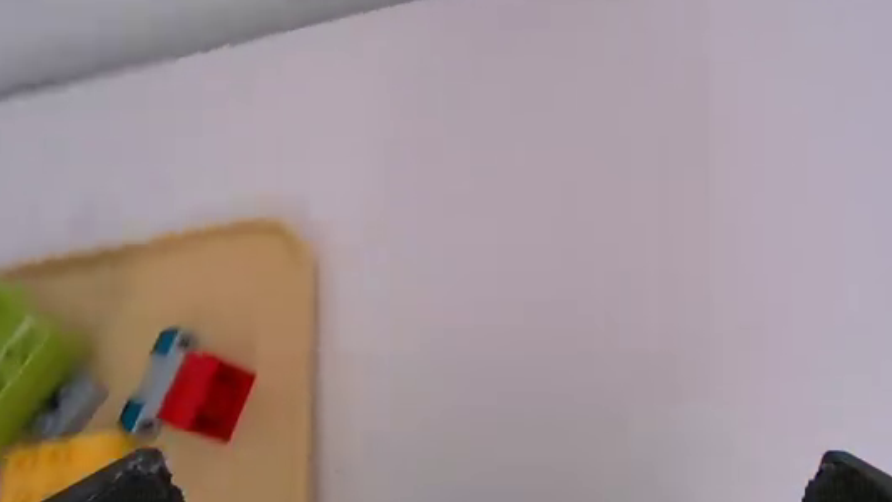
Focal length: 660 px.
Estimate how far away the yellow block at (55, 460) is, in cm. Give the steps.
Real size ≈ 5.2 cm
Opposite edges: (2, 488), (113, 430)
Apparent size = √((113 − 2)² + (488 − 430)²) = 125 px
Depth = focal length × real size ÷ apparent size = 660 × 5.2 ÷ 125 = 27.5 cm
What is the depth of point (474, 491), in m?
0.26
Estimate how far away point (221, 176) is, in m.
0.35
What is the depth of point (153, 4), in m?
0.40
